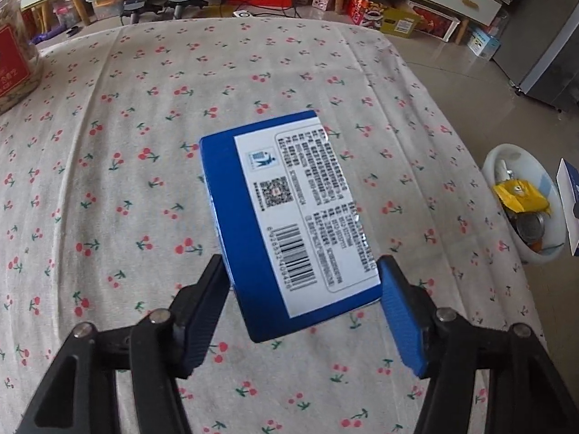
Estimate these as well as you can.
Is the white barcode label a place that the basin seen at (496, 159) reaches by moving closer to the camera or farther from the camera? Closer.
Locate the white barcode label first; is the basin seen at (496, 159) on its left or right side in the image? Right.
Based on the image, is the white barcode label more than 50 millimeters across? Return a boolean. False
